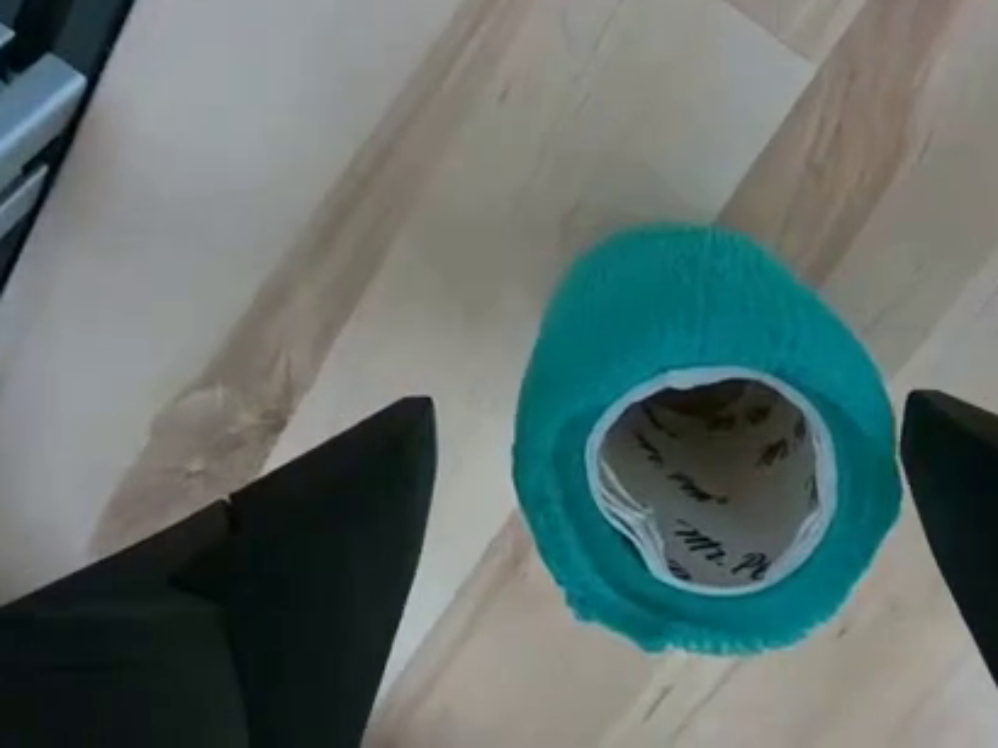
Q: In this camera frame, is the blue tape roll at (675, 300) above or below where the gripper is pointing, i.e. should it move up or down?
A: Up.
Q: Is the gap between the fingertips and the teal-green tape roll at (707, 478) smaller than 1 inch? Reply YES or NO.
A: YES.
